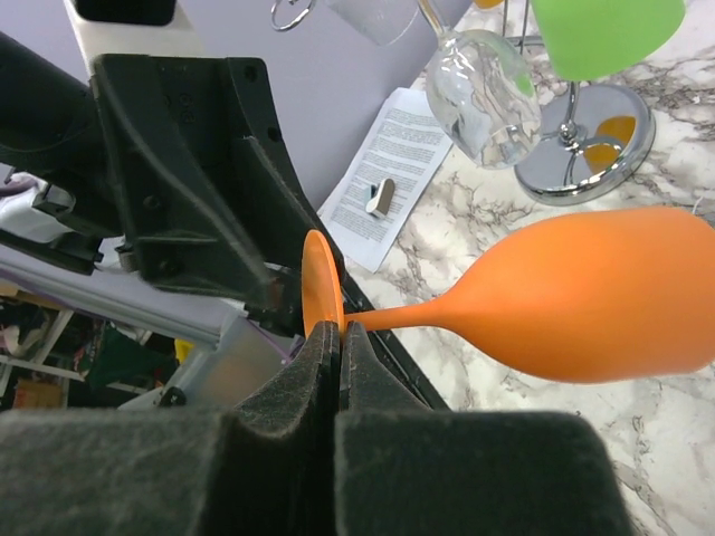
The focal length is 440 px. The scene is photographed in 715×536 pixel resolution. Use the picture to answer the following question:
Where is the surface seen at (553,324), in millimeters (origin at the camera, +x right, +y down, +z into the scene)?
(59, 16, 133)

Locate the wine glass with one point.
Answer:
(592, 303)

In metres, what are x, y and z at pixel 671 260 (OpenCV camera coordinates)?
(0.093, -0.003, 0.130)

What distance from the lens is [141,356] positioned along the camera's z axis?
2.464 meters

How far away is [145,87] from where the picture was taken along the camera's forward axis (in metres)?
0.177

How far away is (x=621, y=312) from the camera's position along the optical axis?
128 millimetres

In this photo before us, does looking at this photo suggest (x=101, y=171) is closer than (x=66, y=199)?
Yes

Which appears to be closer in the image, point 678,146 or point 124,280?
point 678,146

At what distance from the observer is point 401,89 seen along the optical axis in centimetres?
78.3

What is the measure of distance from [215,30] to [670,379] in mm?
729

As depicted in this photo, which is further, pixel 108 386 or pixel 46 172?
pixel 108 386

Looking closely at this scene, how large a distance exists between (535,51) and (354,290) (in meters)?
0.425

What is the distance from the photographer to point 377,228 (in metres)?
0.691

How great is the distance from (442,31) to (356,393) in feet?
0.947

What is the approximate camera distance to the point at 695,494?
1.033ft

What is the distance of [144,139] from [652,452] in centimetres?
40.9

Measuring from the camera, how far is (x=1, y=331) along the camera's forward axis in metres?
2.353

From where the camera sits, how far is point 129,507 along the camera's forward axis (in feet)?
0.094
